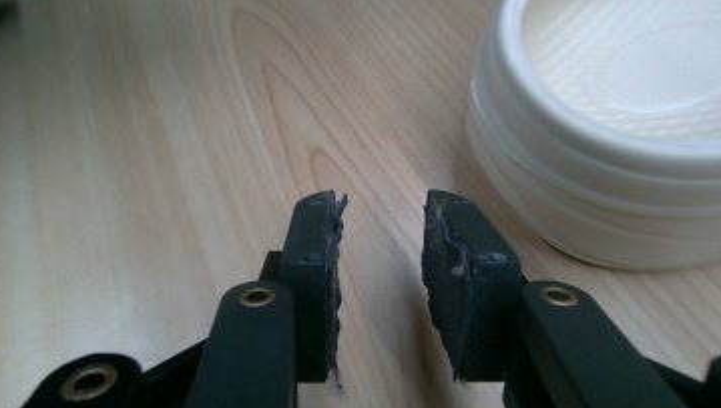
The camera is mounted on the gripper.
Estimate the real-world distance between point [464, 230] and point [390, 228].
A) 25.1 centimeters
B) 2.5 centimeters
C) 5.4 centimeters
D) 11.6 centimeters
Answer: C
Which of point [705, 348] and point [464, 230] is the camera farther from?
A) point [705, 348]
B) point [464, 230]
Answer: A
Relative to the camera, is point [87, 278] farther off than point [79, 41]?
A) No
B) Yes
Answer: A
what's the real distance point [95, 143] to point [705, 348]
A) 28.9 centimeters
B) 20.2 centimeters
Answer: B
